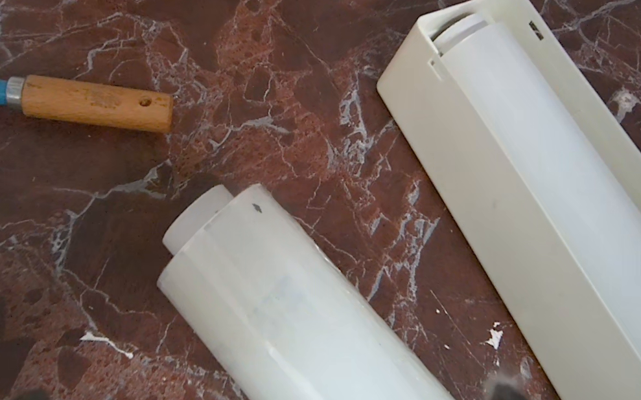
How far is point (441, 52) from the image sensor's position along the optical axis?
0.262 meters

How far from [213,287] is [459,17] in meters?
0.211

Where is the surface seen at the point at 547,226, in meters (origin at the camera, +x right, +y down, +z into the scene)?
(0.119, 0.012, 0.253)

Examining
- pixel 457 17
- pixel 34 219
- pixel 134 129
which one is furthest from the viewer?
pixel 457 17

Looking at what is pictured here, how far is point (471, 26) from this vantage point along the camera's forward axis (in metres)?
0.272

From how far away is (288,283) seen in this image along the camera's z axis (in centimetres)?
18.8

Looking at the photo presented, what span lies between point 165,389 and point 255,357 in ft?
0.223

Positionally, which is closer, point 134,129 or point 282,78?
point 134,129

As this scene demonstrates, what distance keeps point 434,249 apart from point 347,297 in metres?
0.111

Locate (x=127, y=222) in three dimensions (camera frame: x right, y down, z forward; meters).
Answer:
(-0.109, 0.012, 0.233)

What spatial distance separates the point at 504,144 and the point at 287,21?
0.166m

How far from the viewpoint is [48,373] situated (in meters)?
0.201

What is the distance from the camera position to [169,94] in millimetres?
264

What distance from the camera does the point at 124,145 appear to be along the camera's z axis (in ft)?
0.804

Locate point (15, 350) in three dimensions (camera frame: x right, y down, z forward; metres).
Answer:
(-0.148, 0.068, 0.199)

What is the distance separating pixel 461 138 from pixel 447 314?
10.0 centimetres

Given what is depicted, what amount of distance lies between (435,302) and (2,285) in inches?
9.50

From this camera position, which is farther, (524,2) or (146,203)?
(524,2)

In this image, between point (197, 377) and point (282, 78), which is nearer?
point (197, 377)

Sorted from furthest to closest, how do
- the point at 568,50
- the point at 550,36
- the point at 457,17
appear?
1. the point at 568,50
2. the point at 550,36
3. the point at 457,17

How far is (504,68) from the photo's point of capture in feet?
0.858

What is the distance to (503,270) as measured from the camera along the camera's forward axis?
0.285 meters

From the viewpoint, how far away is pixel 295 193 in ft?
0.892
